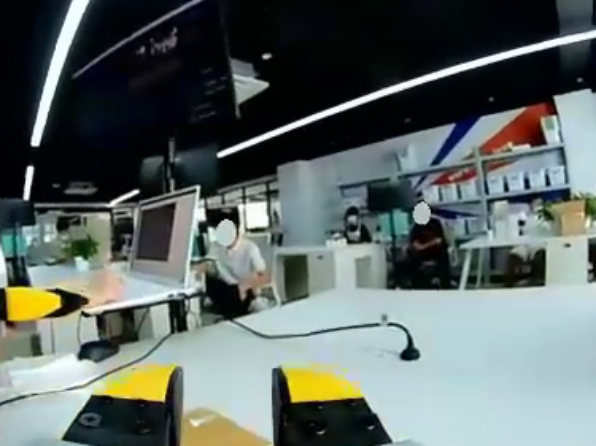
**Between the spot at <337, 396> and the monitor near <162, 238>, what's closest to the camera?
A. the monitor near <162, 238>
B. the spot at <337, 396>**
B

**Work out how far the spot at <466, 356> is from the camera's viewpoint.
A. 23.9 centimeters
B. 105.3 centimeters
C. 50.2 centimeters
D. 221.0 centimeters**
C

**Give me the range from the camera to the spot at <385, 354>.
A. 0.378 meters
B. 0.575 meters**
B

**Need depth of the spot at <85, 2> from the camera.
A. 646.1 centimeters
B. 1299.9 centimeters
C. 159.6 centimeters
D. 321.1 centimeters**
C

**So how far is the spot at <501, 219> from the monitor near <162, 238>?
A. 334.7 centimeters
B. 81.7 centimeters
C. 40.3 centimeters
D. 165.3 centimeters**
A

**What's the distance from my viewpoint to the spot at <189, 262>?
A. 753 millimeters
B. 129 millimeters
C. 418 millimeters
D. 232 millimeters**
A

